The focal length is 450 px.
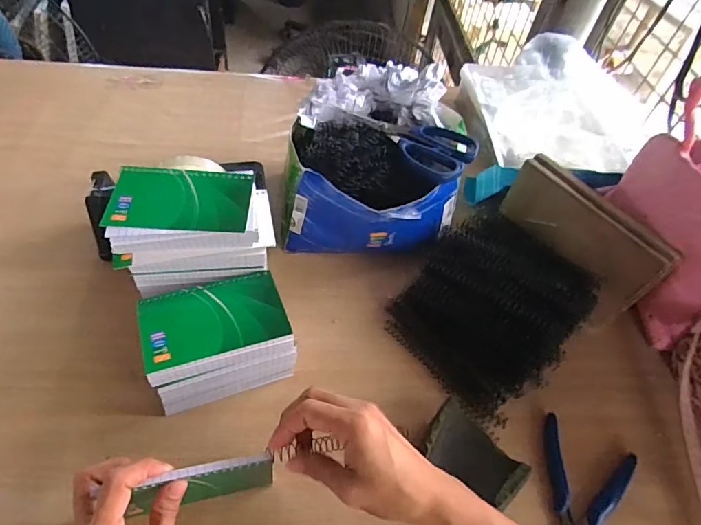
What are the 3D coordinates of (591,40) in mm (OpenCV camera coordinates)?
(471, -435, 917)

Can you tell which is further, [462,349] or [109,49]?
[109,49]

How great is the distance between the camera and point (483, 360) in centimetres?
49.1

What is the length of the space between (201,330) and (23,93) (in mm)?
702

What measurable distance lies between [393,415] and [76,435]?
303mm

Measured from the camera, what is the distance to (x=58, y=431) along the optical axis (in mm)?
403

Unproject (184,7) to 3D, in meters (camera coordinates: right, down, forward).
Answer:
(-0.782, -1.201, 2.061)

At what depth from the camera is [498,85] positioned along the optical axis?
2.673 ft

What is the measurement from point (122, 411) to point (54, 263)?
226mm

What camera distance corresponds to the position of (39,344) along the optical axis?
460mm

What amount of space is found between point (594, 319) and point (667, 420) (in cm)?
12.2

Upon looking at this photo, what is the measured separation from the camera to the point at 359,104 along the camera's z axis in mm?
567

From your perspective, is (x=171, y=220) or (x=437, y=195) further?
(x=437, y=195)

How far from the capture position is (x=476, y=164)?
0.746 meters

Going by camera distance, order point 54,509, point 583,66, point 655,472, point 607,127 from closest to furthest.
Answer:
1. point 54,509
2. point 655,472
3. point 607,127
4. point 583,66

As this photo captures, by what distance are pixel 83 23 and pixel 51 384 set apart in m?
2.276

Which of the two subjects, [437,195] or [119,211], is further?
[437,195]

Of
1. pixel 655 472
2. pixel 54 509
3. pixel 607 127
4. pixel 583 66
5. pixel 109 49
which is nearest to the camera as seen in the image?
pixel 54 509

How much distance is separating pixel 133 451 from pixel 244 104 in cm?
60.0

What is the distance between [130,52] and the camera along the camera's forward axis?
2162mm

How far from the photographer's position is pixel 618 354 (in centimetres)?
54.9

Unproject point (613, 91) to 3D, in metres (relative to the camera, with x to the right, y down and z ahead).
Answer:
(0.459, -0.301, 0.822)

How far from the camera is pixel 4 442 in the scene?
39.4cm
